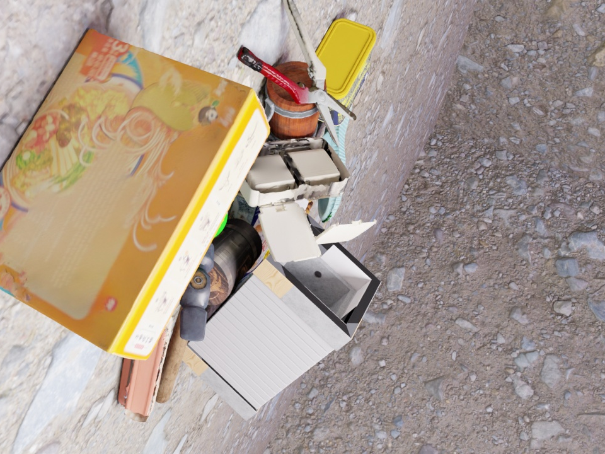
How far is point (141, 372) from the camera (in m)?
0.708
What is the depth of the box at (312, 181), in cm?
75.2
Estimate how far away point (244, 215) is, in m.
0.909
